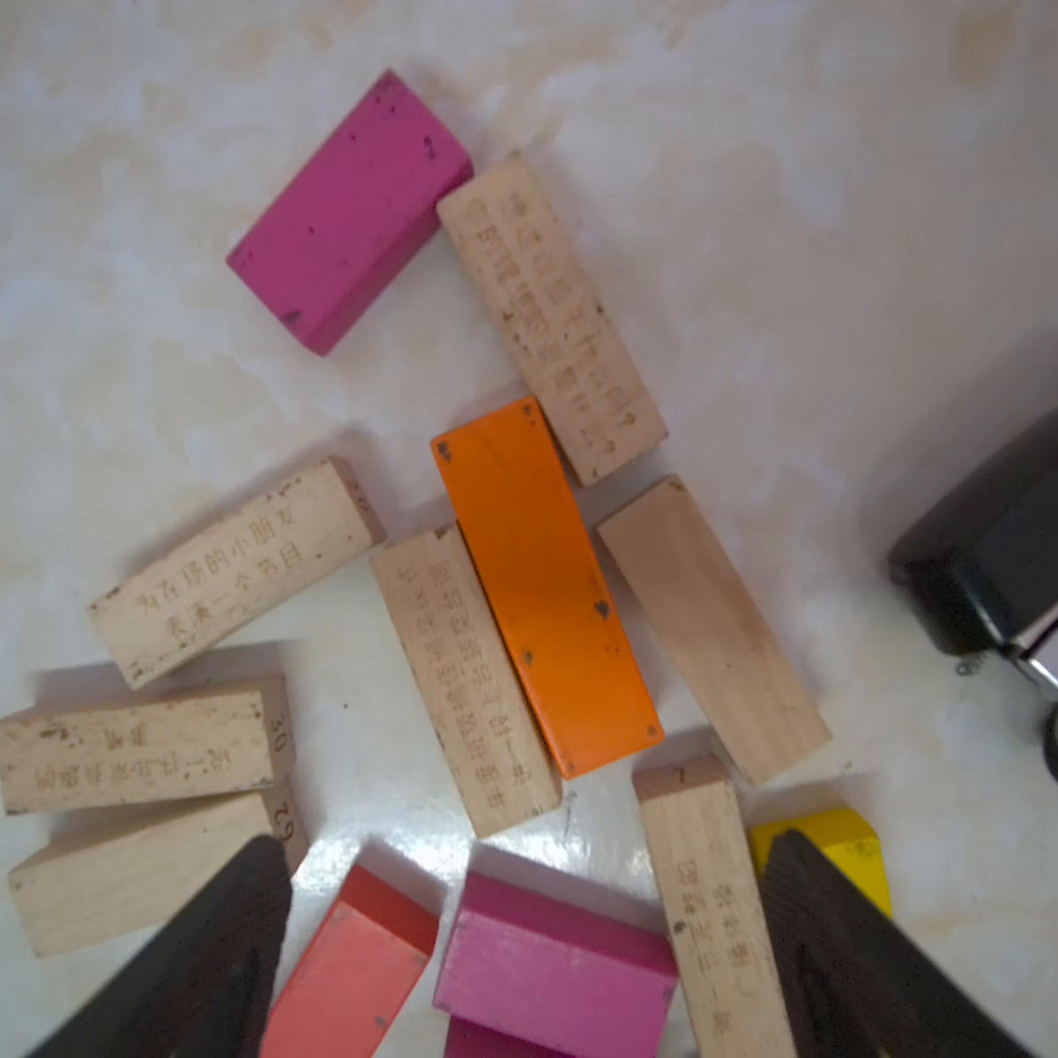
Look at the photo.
[request] 2.1 inches: is the orange block at 496,457 wider than that?
[a] No
[b] Yes
[reply] [a]
[request] Test: the plain wooden block at 308,526 width greater than 0.4 inches?
[a] Yes
[b] No
[reply] [a]
[request] From the camera, how far is the magenta block at 349,222?
[a] 6 inches
[b] 2 inches
[c] 4 inches
[d] 3 inches
[reply] [a]
[request] Bigger in real life: the orange block at 496,457 or the magenta block at 349,222?
[a] the orange block
[b] the magenta block
[reply] [a]
[request] What is the longest measurement of the plain wooden block at 308,526?
[a] 5 inches
[b] 10 inches
[c] 3 inches
[d] 7 inches
[reply] [c]
